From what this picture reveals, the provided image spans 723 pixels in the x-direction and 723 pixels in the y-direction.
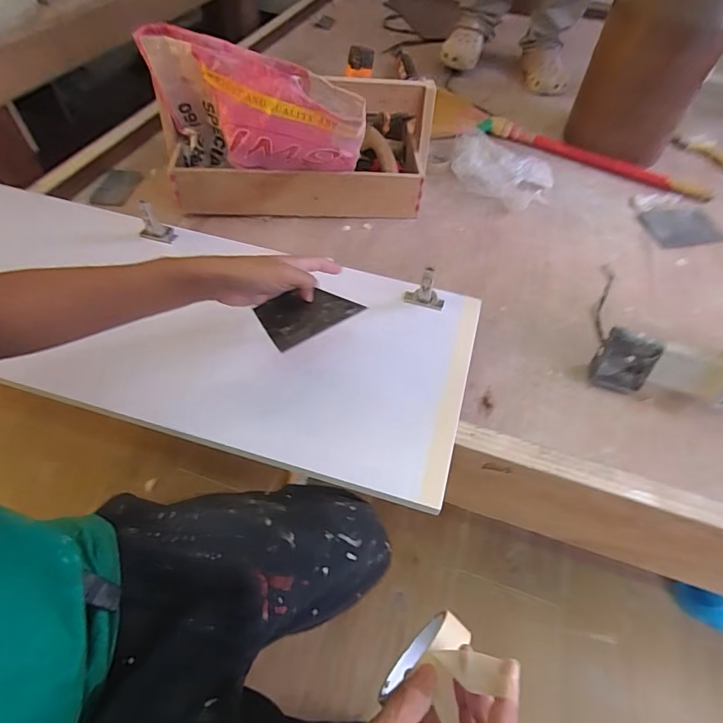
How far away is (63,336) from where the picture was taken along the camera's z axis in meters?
0.460

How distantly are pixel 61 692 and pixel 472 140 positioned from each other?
1.091 m

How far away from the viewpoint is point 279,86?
25.21 inches

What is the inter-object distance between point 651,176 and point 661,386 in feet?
1.930

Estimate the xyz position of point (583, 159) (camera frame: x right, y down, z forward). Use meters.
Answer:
(0.521, -0.473, 1.009)

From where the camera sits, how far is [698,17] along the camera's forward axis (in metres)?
0.776

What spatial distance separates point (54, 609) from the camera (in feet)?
1.309

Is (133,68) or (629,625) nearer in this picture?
(629,625)

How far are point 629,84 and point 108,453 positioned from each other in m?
1.372

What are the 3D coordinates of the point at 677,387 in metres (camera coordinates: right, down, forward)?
(0.467, 0.038, 0.633)

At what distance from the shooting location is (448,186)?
3.050ft

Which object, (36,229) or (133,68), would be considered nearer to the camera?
(36,229)

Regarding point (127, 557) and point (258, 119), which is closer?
point (127, 557)

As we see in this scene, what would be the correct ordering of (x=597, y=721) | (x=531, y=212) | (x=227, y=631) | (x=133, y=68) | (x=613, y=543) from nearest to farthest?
(x=227, y=631) → (x=613, y=543) → (x=597, y=721) → (x=531, y=212) → (x=133, y=68)

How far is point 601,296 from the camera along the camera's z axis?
772mm

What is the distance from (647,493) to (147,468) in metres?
0.920

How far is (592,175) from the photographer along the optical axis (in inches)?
38.59

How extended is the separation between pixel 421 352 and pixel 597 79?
83.0 centimetres

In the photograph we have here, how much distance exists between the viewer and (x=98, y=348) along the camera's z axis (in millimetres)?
571

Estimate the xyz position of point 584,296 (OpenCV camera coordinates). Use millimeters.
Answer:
(400, -117, 774)

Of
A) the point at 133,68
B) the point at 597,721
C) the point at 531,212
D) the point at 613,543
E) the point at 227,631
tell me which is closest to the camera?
the point at 227,631

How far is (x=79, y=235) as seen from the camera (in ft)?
2.367

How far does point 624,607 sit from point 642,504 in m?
0.396
